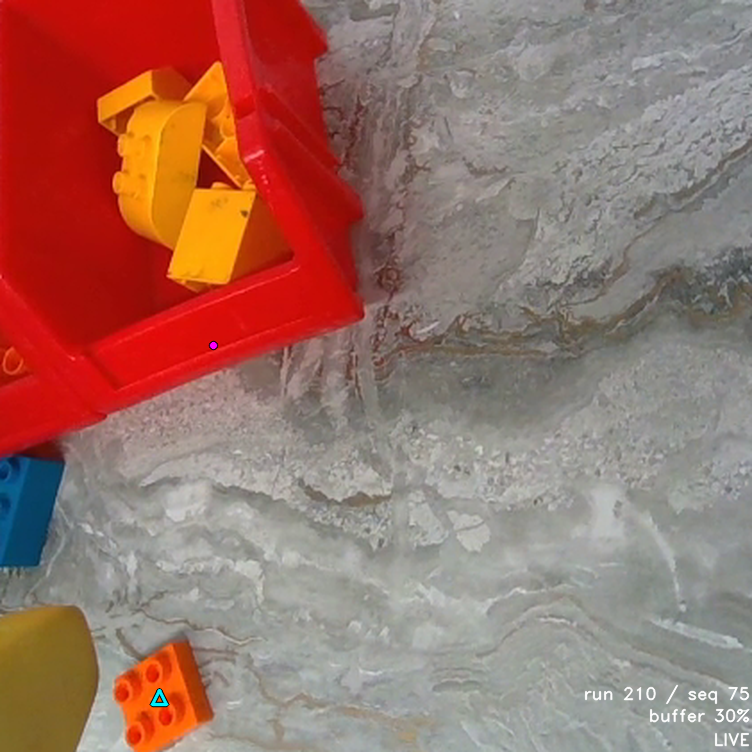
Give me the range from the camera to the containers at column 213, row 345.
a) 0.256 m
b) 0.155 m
a) 0.256 m
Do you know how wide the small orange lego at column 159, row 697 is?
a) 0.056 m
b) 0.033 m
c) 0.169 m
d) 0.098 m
b) 0.033 m
